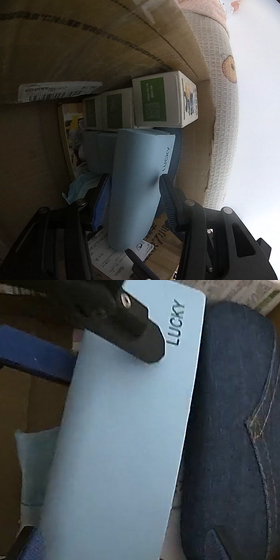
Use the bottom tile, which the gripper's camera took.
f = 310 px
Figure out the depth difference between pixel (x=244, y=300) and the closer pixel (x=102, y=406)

0.059m

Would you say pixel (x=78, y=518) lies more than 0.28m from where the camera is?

no

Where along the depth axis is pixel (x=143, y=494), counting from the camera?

0.146m

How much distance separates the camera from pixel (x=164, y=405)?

0.151m

